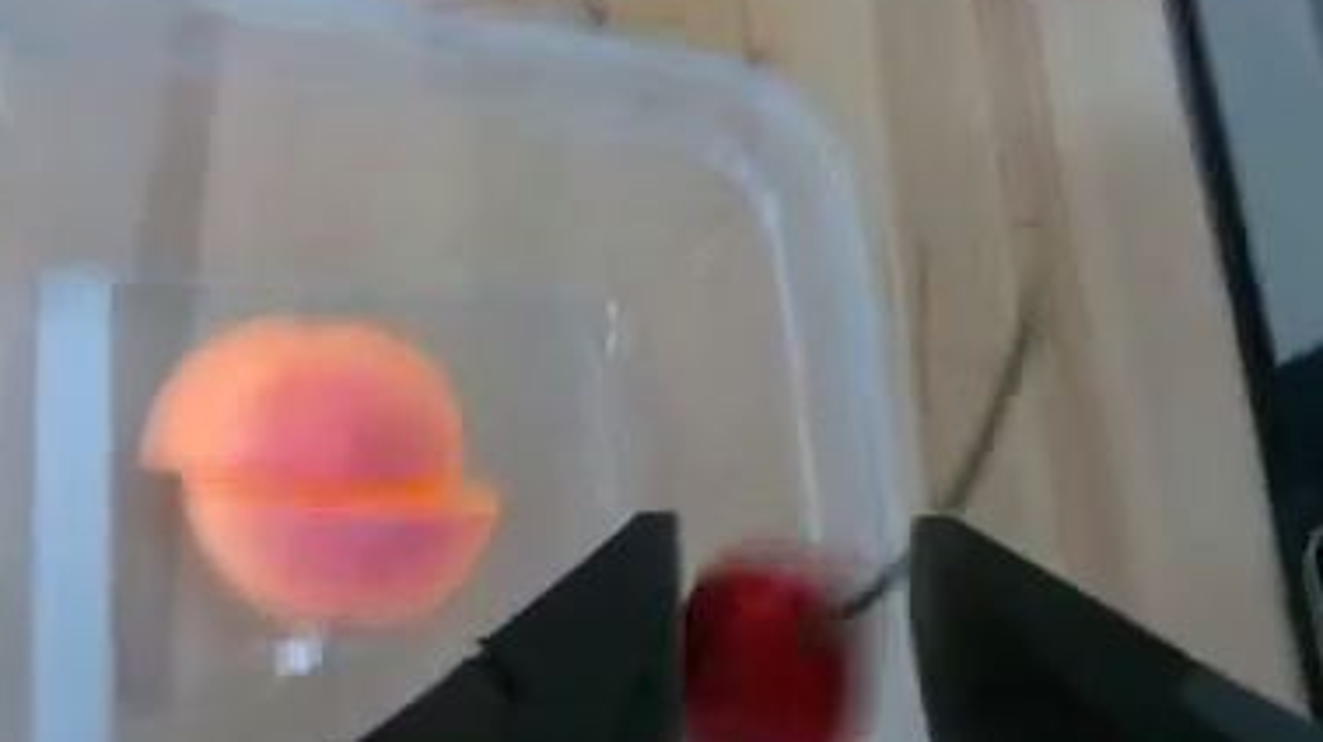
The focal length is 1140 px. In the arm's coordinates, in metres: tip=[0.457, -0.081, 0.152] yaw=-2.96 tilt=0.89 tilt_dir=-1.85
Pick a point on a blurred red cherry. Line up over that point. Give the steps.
Blurred red cherry: at (768, 673)
Where the gripper would land: (800, 563)
Error right in the image ≈ -0.005 m
Error up in the image ≈ -0.010 m
Image right, in the arm's axes = (cos(yaw), sin(yaw)) = (cos(-2.96), sin(-2.96)) = (-0.984, -0.181)
Image up, in the arm's axes = (-sin(yaw), cos(yaw)) = (0.181, -0.984)
Move = error right · image right + error up · image up = -0.005 · (-0.984, -0.181) + (-0.010) · (0.181, -0.984) = (0.003, 0.011) m
Goal = tip + move = (0.457, -0.081) + (0.003, 0.011) = (0.460, -0.070) m
Length of the move = √(0.003² + 0.011²) = 0.011 m
Lined up to begin with (within 0.02 m)? 0.011 < 0.02, so yes
